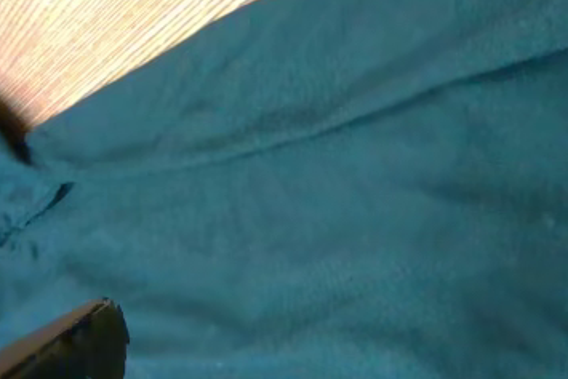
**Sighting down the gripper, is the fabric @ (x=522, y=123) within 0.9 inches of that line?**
No

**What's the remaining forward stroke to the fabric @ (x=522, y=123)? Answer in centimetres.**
8.8 centimetres or so.

